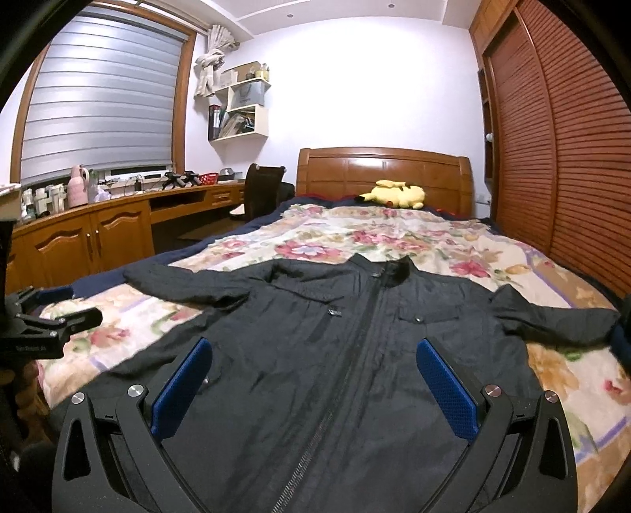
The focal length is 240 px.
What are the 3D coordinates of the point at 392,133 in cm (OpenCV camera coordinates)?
(60.7, -102.9, 164.4)

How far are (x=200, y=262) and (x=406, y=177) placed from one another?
1.540 metres

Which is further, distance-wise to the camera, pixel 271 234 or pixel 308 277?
pixel 271 234

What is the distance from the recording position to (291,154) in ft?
6.345

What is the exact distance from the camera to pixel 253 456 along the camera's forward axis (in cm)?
14.8

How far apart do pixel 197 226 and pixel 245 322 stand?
1.425 m

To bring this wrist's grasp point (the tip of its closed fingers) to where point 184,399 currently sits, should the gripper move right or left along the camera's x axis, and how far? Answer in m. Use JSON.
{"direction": "left", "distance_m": 0.051}

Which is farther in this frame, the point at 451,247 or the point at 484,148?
the point at 484,148

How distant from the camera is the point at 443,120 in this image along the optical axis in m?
1.473

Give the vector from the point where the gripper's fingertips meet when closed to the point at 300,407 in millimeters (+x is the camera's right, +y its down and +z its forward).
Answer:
(-14, 96, 79)

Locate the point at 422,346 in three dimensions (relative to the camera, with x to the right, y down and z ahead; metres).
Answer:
(0.051, 0.037, 0.104)

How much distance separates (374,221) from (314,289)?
2.981 ft

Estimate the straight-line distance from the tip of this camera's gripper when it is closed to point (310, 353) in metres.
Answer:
0.188

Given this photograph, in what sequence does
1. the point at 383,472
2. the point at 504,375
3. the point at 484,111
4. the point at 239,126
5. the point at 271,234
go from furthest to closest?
the point at 239,126, the point at 484,111, the point at 271,234, the point at 504,375, the point at 383,472

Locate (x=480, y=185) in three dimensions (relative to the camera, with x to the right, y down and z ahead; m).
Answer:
(1.301, -0.636, 1.530)

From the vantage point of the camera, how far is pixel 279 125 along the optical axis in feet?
6.153

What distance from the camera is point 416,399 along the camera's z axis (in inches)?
8.31

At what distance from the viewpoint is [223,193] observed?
167.6 centimetres

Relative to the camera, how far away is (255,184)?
52.43 inches

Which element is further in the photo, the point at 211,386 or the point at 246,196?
the point at 246,196

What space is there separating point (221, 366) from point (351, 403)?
0.522ft

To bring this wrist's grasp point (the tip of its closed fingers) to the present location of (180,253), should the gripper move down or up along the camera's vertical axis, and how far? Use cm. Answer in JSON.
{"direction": "up", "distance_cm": 8.5}

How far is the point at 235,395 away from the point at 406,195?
1.577 m

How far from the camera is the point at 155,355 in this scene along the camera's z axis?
10.18 inches

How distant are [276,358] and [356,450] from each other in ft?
0.525

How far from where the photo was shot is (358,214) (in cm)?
144.7

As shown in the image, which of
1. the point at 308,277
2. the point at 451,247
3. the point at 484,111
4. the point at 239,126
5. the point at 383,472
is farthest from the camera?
the point at 239,126
